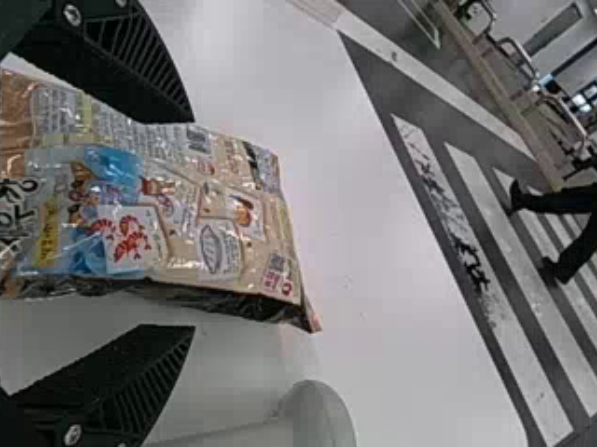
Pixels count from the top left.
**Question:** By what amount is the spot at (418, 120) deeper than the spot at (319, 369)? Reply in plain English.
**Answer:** The spot at (418, 120) is farther by 294 centimeters.

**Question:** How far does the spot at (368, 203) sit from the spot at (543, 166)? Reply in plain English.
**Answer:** Approximately 643 centimeters.

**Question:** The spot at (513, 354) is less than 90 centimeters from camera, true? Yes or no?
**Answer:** no

